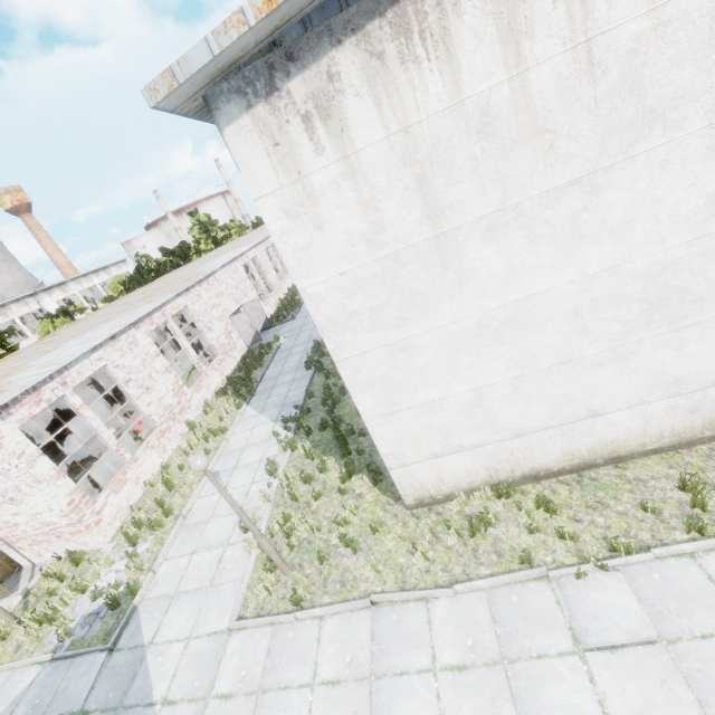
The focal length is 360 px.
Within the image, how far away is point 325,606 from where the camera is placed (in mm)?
6715

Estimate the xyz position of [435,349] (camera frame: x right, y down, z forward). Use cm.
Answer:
(128, -14, 590)

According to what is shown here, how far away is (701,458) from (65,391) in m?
16.2

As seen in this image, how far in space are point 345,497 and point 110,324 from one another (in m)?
13.2

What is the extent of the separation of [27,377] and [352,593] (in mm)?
12008

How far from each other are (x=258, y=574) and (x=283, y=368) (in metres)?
10.8

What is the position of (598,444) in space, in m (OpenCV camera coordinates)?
(4.47, 1.61, 6.64)

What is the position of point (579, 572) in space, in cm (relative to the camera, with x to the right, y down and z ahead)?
(344, 334, 555)

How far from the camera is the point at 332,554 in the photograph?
760 cm

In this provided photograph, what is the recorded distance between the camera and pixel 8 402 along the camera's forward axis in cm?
985

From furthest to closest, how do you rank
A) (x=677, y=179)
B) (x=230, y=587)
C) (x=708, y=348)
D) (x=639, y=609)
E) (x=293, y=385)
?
1. (x=293, y=385)
2. (x=230, y=587)
3. (x=708, y=348)
4. (x=639, y=609)
5. (x=677, y=179)

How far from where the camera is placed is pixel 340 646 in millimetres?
6035

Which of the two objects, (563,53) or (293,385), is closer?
(563,53)

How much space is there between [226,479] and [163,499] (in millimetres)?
2145

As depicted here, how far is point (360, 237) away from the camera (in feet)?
16.8

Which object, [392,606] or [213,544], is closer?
[392,606]

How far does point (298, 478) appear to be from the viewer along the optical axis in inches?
398

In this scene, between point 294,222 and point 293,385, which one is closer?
point 294,222

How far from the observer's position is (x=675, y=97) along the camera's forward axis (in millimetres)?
4195

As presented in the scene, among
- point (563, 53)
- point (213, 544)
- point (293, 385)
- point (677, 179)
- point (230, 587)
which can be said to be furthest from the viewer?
point (293, 385)

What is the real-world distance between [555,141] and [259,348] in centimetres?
1903

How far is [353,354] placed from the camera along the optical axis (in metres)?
6.03

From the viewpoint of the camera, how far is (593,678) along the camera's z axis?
456 cm
